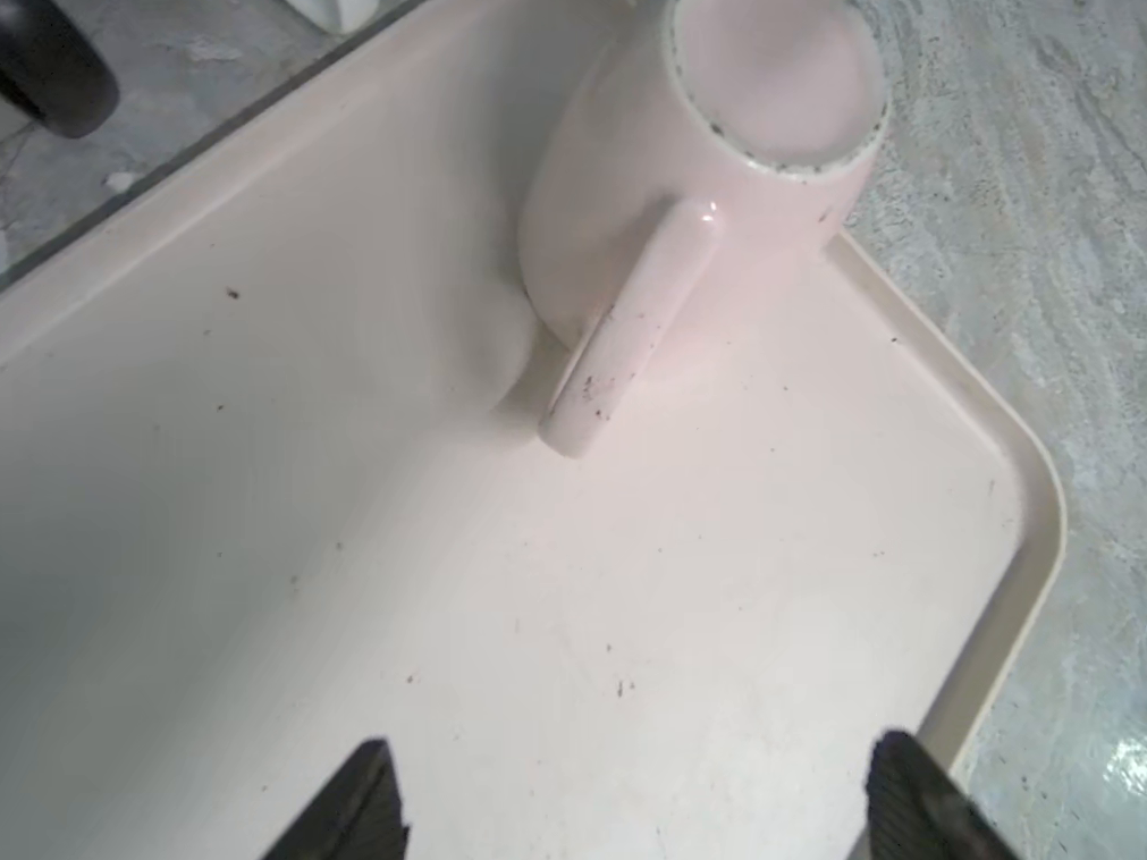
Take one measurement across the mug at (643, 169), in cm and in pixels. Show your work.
True span ~ 6.4 cm
Edges: (569, 101), (780, 293)
Apparent span = sqrt((780 - 569)**2 + (293 - 101)**2) = 285 px
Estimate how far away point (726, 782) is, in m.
0.22
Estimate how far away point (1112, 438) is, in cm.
29.4
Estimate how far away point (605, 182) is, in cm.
17.0
